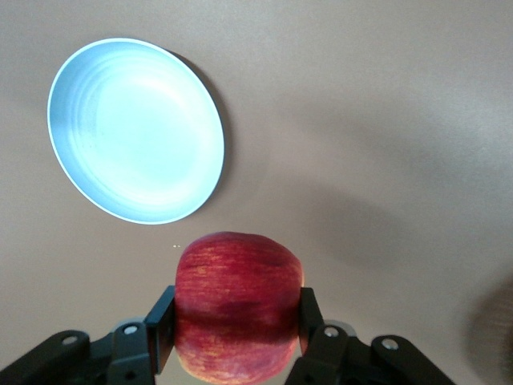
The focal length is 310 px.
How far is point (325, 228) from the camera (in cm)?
36.6
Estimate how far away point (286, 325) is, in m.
0.137
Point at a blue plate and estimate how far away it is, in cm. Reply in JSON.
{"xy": [134, 122], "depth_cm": 34.5}
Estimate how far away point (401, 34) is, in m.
0.282
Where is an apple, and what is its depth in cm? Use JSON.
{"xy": [239, 282], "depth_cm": 13.2}
